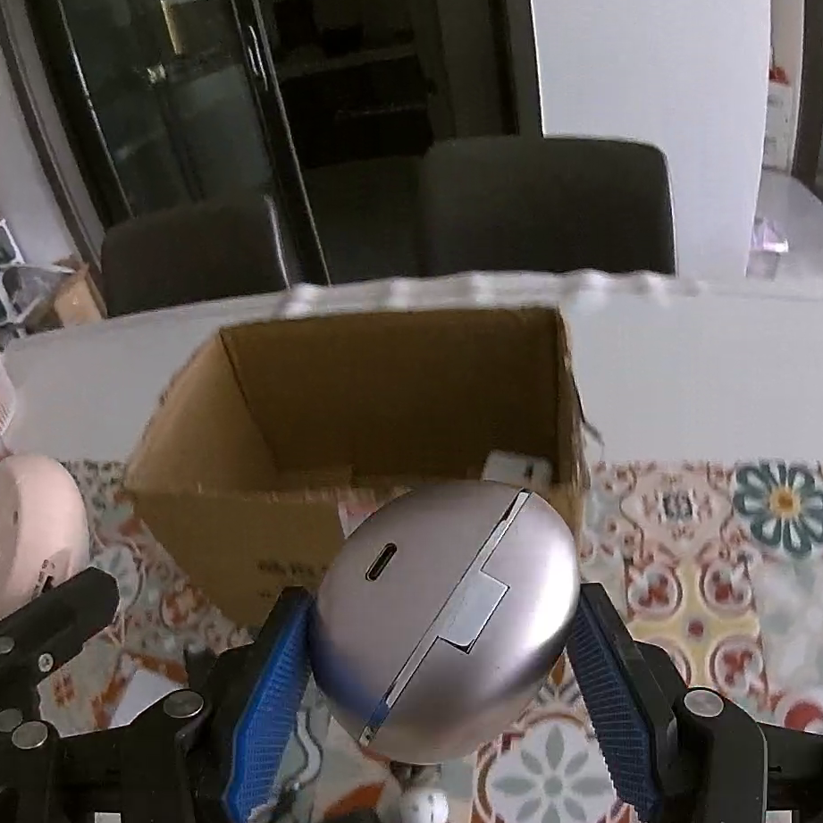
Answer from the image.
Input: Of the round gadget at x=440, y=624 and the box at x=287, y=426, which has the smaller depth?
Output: round gadget
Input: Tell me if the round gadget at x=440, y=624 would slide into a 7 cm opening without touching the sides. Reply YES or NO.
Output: YES
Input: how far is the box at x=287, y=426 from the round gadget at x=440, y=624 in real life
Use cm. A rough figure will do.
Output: 34
